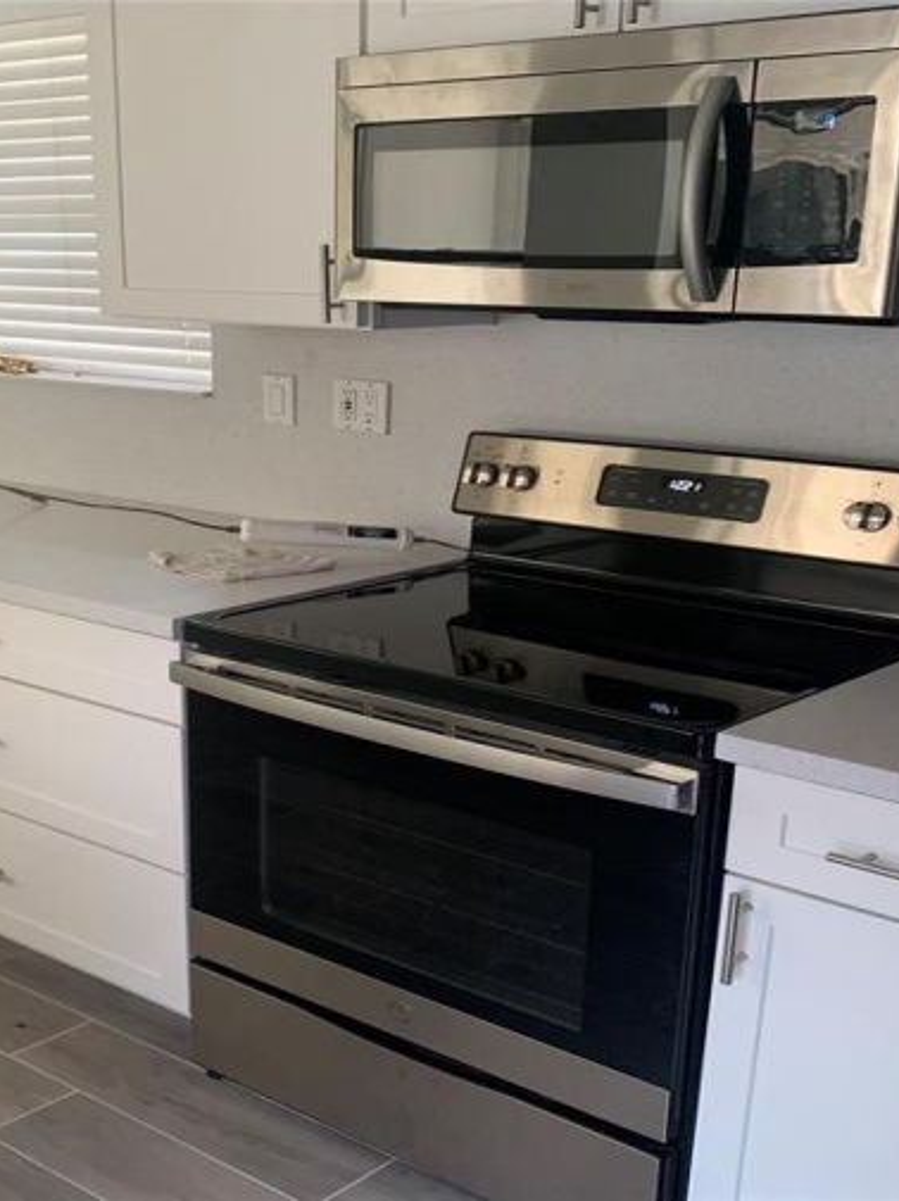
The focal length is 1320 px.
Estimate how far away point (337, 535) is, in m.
2.553
